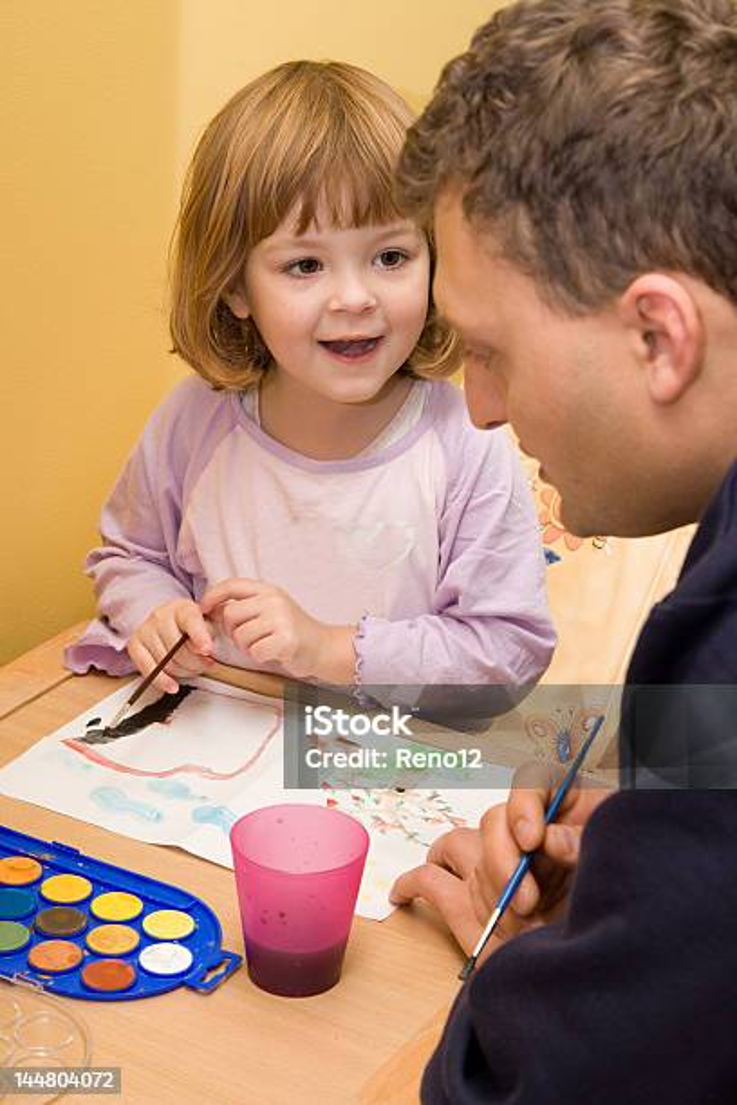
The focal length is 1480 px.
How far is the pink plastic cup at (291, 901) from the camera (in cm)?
95.9
